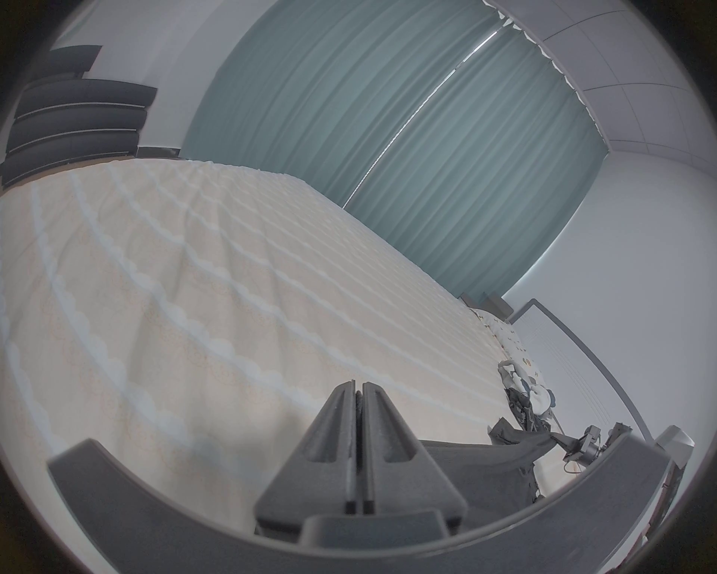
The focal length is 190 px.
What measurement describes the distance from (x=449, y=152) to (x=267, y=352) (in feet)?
5.371

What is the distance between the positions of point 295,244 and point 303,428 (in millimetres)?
342

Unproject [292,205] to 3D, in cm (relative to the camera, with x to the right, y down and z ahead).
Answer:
(-21.4, -26.7, 59.5)

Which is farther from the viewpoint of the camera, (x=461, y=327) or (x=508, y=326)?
(x=508, y=326)

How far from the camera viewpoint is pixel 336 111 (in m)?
1.101

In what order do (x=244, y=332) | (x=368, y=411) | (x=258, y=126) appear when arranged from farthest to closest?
(x=258, y=126)
(x=244, y=332)
(x=368, y=411)

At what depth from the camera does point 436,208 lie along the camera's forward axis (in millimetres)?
1375

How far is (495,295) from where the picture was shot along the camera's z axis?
67.26 inches

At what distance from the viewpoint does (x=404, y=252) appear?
5.112ft

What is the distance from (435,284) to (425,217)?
1.888ft

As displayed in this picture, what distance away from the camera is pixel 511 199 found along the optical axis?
49.37 inches

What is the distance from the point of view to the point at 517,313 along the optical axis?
143.5 cm

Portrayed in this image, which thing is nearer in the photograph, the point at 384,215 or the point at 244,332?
the point at 244,332

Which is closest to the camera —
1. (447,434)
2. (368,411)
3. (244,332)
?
(368,411)

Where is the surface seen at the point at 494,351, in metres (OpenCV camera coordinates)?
(0.719, 0.340, 0.862)

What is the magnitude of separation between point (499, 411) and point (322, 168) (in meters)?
1.655

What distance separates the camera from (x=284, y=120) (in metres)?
1.137

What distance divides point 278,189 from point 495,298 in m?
2.011

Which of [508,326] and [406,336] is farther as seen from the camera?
[508,326]

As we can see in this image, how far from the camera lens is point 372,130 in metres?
1.155

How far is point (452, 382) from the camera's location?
0.369 m

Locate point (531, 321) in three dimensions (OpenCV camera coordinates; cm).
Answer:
(145.7, 28.7, 126.5)

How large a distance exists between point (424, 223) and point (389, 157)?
0.569 m
